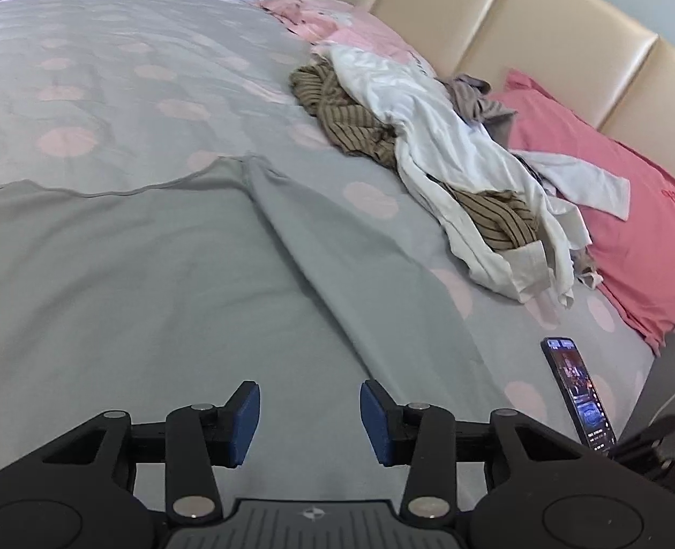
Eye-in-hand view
By my estimate, the pale grey cotton shirt located at <95, 280> is 258 millimeters from the camera.
Relative to the camera, point <640, 352> sits at a depth of 540 millimeters.
The vector from point <640, 352> to the pale grey cotton shirt located at <95, 280> has a length of 773 millimeters.
From where the picture was taken, the polka-dot bed located at <95, 71> is about 497 millimeters away.
In camera coordinates, point <610, 273> has a depth of 610 millimeters.
Point <238, 264> has a depth from the camera of 327 millimeters.
distance from the polka-dot bed located at <95, 71> to point <238, 264> is roughly 474 millimeters
